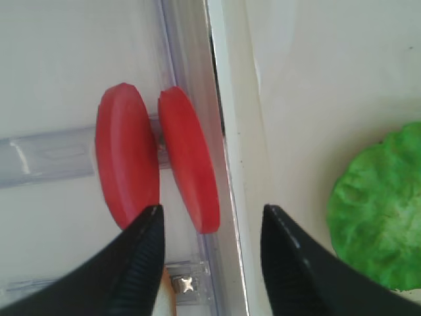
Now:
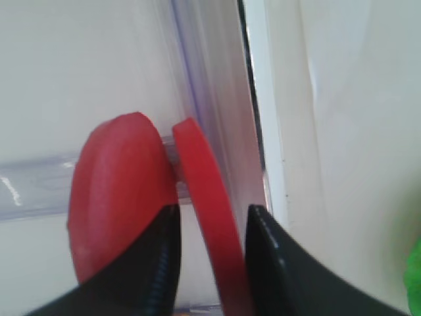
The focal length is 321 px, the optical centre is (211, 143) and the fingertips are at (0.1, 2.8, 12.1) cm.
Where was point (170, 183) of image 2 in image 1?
[153, 151]
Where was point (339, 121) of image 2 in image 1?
[277, 103]
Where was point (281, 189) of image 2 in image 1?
[237, 155]
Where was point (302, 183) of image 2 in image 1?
[252, 150]
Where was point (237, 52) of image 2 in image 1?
[205, 50]
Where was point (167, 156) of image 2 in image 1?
[151, 128]
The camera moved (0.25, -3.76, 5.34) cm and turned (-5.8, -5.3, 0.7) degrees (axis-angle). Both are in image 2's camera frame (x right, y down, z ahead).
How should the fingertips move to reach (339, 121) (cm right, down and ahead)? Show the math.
Match in image 1: (277, 103)
Lens distortion: small
Without the rotation = (277, 103) rotated by (5.8, 5.3, -0.7) degrees = (309, 67)
Disparity in y = 67 - 121 = -54 px
Pixels from centre = 67 - 143 = -76 px
Depth = (focal length · move down - pixels from centre · move ahead) / disparity = (321 · (-3.76) - (-76) · 5.34) / (-54) = (-1206.96 - (-405.84)) / (-54) = -801.12 / (-54) = 14.8 cm
Right of the camera = (x - centre x) · depth / focal length = (339 - 211) · 14.8 / 321 = 5.9 cm
Down from the camera = (y - centre y) · depth / focal length = (121 - 143) · 14.8 / 321 = -1.0 cm
From the fingertips = (right, down, depth) - fingertips = (5.9, -1.0, 14.8) - (0.1, 2.8, 12.1) = (5.8, -3.8, 2.7) cm
Between the fingers? no
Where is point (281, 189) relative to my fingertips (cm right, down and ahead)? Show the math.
Match in image 1: (237, 155)
Lens distortion: small
Without the rotation = (237, 155) rotated by (5.8, 5.3, -0.7) degrees = (267, 122)
Disparity in y = 122 - 189 = -67 px
Pixels from centre = 122 - 143 = -21 px
Depth = (focal length · move down - pixels from centre · move ahead) / disparity = (321 · (-3.76) - (-21) · 5.34) / (-67) = (-1206.96 - (-112.14)) / (-67) = -1094.82 / (-67) = 16.3 cm
Right of the camera = (x - centre x) · depth / focal length = (281 - 211) · 16.3 / 321 = 3.6 cm
Down from the camera = (y - centre y) · depth / focal length = (189 - 143) · 16.3 / 321 = 2.3 cm
From the fingertips = (right, down, depth) - fingertips = (3.6, 2.3, 16.3) - (0.1, 2.8, 12.1) = (3.5, -0.5, 4.2) cm
Between the fingers? no
